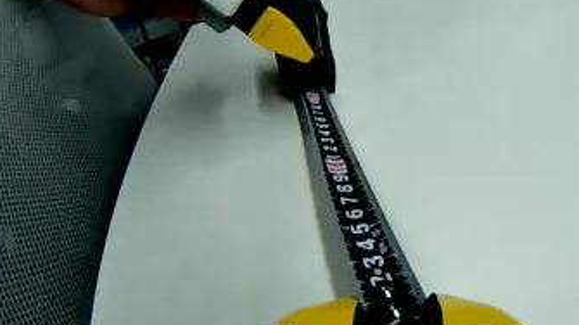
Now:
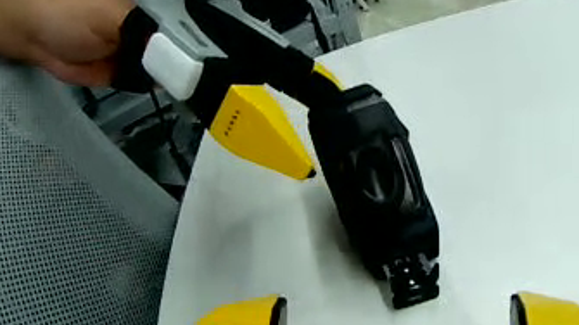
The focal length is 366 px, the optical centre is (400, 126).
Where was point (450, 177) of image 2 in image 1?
[355, 61]
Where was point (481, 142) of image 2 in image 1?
[383, 45]
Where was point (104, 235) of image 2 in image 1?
[104, 88]
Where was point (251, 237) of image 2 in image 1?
[212, 94]
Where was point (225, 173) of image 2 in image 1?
[196, 66]
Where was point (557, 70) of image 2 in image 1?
[459, 12]
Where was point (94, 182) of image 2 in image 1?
[101, 52]
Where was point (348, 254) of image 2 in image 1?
[277, 97]
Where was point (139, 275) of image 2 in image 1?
[123, 121]
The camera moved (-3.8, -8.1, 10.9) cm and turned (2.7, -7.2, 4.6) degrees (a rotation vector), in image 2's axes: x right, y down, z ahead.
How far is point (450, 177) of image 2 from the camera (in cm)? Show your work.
Match in image 1: (355, 61)
Lens distortion: small
Corrected for the turn = (355, 61) rotated by (-2.7, 7.2, -4.6) degrees = (397, 81)
Disparity in y = 81 - 177 = -96 px
Pixels from centre = 81 - 126 = -45 px
Depth = (focal length * move down - pixels from centre * move ahead) / disparity = (366 * (-8.1) - (-45) * 10.9) / (-96) = (-2964.6 - (-490.5)) / (-96) = -2474.1 / (-96) = 25.8 cm
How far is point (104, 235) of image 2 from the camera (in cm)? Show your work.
Match in image 1: (104, 88)
Lens distortion: too large to triangulate
Estimated depth ~ 19.0 cm
